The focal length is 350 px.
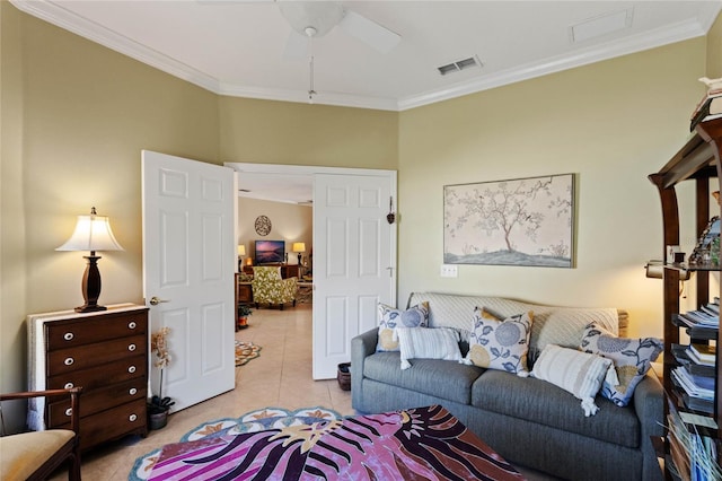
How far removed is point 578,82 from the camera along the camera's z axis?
286 centimetres

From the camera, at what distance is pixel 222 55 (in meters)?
2.88

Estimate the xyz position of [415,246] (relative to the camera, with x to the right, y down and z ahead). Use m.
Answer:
(0.58, 0.07, 3.74)

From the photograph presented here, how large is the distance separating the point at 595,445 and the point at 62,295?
343 centimetres

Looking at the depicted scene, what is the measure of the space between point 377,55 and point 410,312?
7.03 feet

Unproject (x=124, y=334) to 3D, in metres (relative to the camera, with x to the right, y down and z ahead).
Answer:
(-1.62, 0.65, 2.43)

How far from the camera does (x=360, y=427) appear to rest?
1.73 m

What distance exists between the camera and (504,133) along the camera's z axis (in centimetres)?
320

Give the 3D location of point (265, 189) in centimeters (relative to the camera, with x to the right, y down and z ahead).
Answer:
(-210, -113, 781)

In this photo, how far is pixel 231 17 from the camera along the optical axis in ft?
7.70

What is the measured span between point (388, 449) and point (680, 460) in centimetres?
115

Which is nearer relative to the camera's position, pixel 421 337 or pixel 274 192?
pixel 421 337

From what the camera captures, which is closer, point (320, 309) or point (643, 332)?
point (643, 332)

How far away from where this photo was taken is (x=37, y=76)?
228 centimetres

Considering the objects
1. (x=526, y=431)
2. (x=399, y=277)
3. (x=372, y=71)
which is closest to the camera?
(x=526, y=431)

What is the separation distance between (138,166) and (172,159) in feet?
0.82

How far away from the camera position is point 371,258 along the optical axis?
148 inches

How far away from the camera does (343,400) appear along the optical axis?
3.15 metres

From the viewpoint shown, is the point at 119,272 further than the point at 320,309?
No

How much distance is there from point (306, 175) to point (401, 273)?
1447 millimetres

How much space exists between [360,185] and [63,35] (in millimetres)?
2540

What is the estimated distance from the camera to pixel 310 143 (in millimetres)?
3674

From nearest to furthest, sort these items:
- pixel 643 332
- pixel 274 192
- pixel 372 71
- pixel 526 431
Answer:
pixel 526 431 < pixel 643 332 < pixel 372 71 < pixel 274 192
